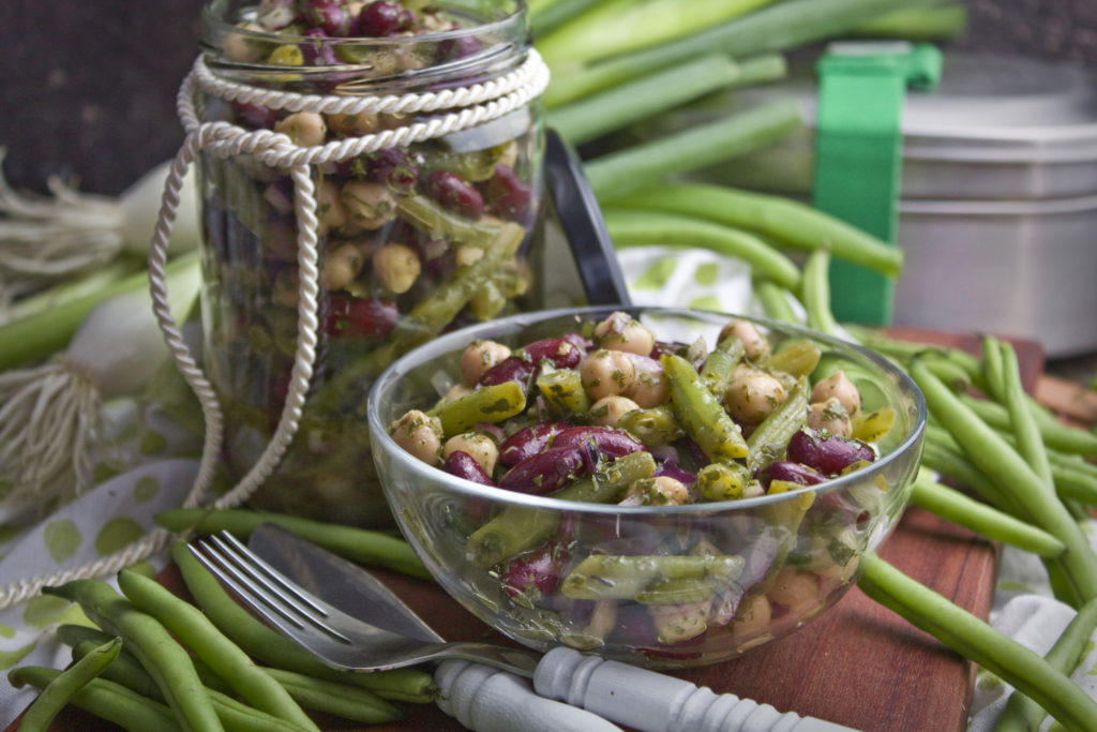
Determine the physical width of the green onion near (691,148). 1.5 cm
Need to know how long the glass bowl near (644,549) is before moving on. 11.0 cm
Tell me the distance from the viewpoint to the fork near (332,622). 39.4 cm
The fresh green bean near (769,222) or the glass bowl near (644,549): which one is farther away from the camera? The fresh green bean
Quick check: how far is the green onion near (691,148) from the glass bowl near (644,549)? 30.7 cm
